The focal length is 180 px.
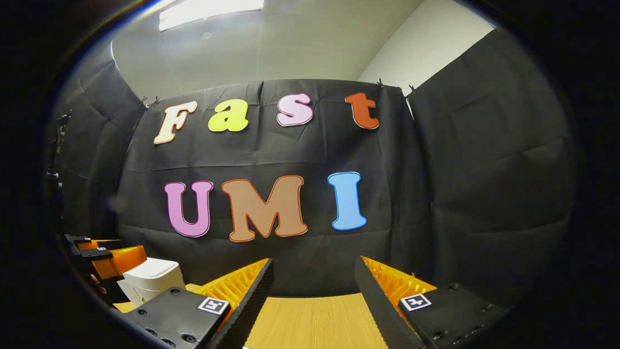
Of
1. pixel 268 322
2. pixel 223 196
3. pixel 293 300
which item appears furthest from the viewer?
pixel 223 196

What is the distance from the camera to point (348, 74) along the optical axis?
6.721 feet

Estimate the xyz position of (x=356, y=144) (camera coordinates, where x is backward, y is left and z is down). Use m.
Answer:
(-0.903, -0.234, -0.178)

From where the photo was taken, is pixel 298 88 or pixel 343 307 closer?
pixel 343 307

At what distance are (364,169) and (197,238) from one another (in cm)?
91.3

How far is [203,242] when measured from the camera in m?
0.719

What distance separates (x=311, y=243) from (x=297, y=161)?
0.434m

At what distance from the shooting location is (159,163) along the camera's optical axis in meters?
0.697

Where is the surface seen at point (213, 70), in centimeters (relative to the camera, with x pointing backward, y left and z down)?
(-159.1, 110.0, -143.3)

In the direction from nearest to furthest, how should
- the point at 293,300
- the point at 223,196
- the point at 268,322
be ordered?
the point at 268,322 → the point at 293,300 → the point at 223,196

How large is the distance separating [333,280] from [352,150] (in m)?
0.723

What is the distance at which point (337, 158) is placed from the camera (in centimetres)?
87.4

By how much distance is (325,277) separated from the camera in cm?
72.2

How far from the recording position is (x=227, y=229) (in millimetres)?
784

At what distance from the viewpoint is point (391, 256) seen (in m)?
0.762

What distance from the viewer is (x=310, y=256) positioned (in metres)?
0.752

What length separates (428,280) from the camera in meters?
0.704

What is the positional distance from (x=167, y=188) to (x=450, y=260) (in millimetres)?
1467

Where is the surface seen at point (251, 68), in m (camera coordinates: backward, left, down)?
(-1.726, 0.655, -1.437)

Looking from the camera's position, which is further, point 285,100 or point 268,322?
point 285,100

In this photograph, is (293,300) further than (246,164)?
No

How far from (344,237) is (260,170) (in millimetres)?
522

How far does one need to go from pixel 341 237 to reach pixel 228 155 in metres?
0.696
